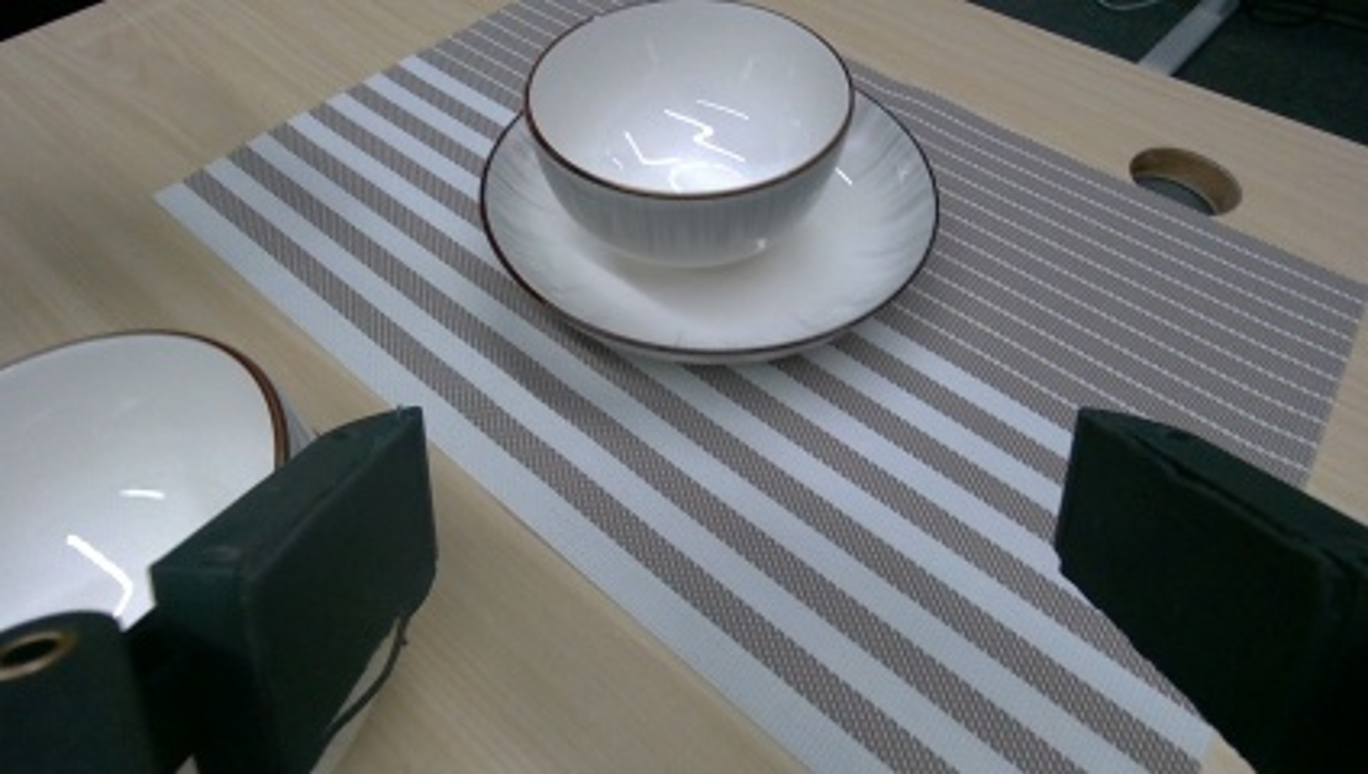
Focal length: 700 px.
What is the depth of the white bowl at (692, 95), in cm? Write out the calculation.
True size ≈ 10.6 cm
Edge pixels: (533, 133), (843, 133)
Size in the image = 843 - 533 = 310 px
Distance = focal length * true size / size in the image = 700 * 10.6 / 310 = 23.9 cm
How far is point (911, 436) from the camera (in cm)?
25.4
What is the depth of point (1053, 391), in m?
0.265
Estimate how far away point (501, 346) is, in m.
0.274
